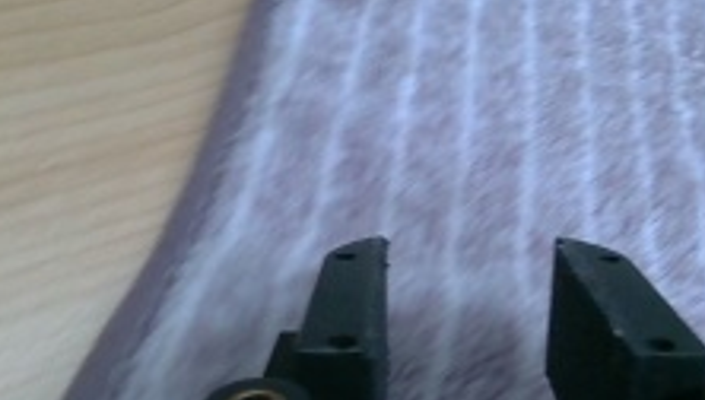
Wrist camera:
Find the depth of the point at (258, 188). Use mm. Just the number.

165

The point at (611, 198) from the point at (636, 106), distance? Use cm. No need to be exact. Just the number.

3

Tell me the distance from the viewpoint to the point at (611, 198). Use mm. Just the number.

170

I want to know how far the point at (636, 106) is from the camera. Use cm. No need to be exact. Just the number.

18

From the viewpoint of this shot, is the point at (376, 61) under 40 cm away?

Yes

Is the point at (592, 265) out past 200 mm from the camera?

No

